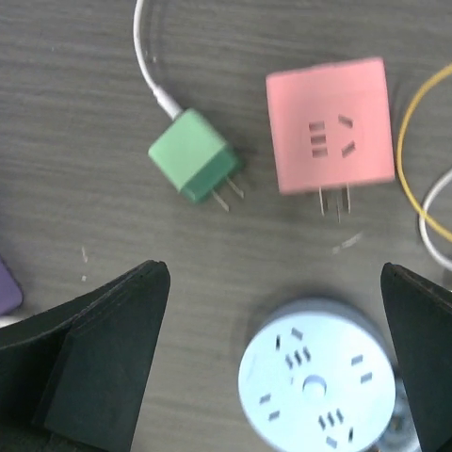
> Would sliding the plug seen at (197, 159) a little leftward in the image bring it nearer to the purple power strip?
Yes
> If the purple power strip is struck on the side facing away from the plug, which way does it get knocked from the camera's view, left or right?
Right
